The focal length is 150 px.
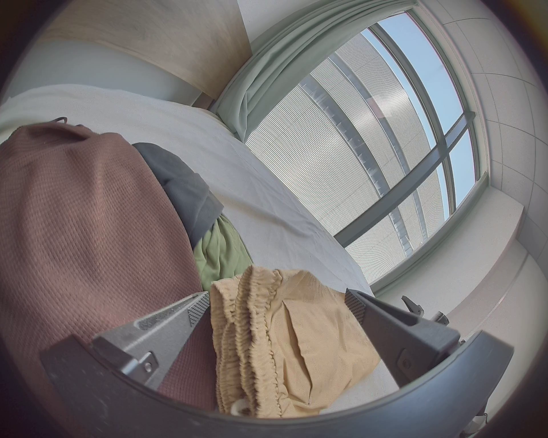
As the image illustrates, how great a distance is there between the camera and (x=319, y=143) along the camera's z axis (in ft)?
3.373

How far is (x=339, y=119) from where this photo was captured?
0.939 m

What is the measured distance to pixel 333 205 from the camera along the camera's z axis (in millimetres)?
1313

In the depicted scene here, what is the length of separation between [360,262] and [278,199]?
4.826ft

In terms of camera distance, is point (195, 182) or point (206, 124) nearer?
point (195, 182)

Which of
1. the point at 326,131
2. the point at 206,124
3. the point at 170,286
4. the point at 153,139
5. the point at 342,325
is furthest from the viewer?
the point at 326,131

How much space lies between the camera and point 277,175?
114.0 centimetres

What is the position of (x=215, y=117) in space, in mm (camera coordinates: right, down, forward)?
(-349, -616, 749)

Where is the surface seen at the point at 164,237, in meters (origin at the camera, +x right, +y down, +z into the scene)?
(-0.088, 0.015, 0.102)

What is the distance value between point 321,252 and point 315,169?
30.68 inches

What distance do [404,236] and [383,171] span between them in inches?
34.21

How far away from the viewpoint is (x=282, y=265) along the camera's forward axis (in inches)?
11.78

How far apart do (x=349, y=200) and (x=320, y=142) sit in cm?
60.3

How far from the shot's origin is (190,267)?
115 mm

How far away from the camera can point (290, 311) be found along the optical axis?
0.518 feet

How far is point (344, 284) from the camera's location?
55.4 centimetres

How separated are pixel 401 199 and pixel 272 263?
1.520 m

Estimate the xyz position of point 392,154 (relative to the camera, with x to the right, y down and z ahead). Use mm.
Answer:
(1109, -606, 1076)

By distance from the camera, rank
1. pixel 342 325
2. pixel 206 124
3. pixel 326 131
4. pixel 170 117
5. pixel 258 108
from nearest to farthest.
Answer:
pixel 342 325
pixel 170 117
pixel 206 124
pixel 258 108
pixel 326 131

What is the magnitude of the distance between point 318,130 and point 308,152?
0.598 feet

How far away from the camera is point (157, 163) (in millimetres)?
134

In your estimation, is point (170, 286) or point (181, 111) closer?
point (170, 286)

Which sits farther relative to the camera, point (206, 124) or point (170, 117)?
point (206, 124)
